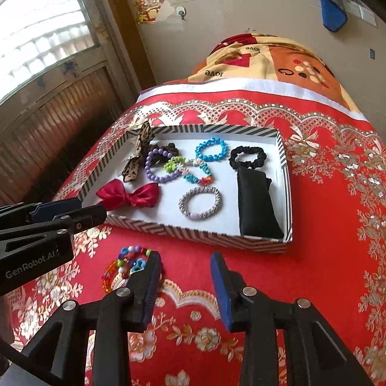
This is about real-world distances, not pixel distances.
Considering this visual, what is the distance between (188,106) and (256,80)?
7.73 inches

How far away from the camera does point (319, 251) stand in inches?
7.29

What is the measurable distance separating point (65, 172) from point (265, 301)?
633 mm

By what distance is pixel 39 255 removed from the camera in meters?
0.06

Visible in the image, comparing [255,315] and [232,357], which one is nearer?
[255,315]

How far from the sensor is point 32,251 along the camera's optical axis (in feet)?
0.19

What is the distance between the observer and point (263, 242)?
17.9 cm

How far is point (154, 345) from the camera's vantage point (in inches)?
5.79

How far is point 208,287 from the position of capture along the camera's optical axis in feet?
0.61

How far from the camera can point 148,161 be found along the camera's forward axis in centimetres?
31.9

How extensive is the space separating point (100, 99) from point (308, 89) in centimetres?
69.5

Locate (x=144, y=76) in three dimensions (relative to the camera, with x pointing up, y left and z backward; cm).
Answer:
(56.0, 21.9, -72.2)

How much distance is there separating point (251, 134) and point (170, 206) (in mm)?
205

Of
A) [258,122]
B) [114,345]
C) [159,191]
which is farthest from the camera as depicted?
[258,122]

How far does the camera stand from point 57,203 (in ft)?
0.47

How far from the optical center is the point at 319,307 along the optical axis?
0.463 ft

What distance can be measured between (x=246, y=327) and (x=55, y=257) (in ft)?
0.33

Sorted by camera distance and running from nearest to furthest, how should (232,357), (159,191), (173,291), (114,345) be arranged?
(114,345) < (232,357) < (173,291) < (159,191)

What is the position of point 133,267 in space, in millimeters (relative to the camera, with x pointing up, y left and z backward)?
(-94, 75, -210)

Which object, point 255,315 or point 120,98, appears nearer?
point 255,315

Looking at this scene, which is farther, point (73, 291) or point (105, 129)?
point (105, 129)

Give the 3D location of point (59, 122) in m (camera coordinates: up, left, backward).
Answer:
(0.236, 0.414, -0.436)

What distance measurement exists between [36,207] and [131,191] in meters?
0.18
